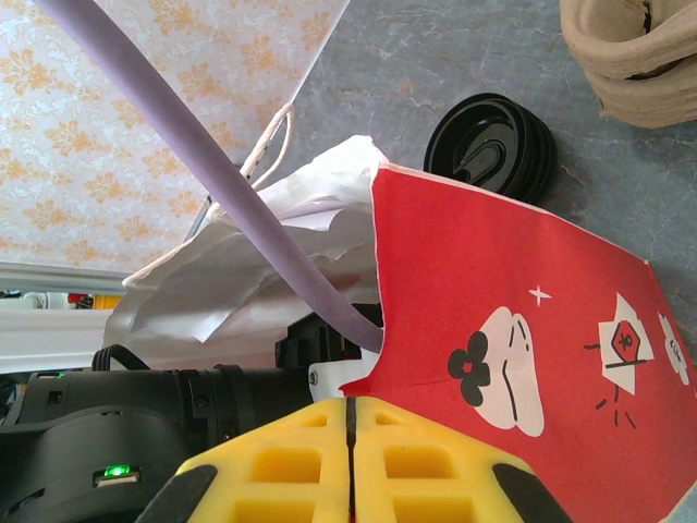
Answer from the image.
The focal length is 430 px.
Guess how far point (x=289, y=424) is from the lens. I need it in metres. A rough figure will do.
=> 0.08 m
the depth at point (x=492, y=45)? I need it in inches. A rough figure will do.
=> 15 in
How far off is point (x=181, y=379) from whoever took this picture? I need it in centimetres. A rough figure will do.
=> 16 cm
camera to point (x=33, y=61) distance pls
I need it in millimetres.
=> 498 mm
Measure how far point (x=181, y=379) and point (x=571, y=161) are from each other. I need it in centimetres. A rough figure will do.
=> 30 cm
